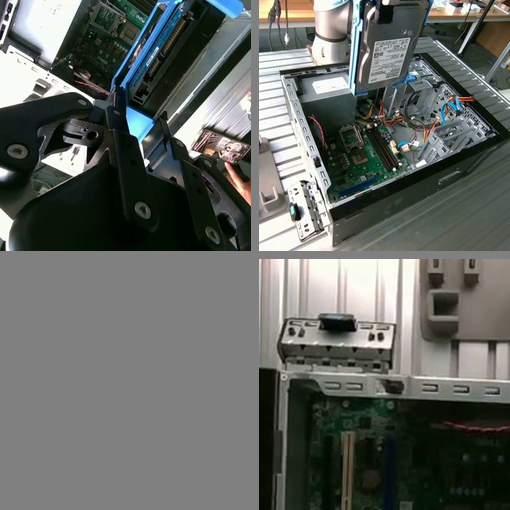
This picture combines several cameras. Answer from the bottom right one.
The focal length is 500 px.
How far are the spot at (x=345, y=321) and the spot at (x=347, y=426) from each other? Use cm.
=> 14.6
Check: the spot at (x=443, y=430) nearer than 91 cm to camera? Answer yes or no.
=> yes
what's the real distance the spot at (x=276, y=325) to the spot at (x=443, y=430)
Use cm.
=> 20.5
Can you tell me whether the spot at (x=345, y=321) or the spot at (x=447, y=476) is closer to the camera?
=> spot at (x=345, y=321)
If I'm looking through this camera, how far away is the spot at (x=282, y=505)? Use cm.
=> 36.7
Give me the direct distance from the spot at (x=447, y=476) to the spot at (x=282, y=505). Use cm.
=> 19.2
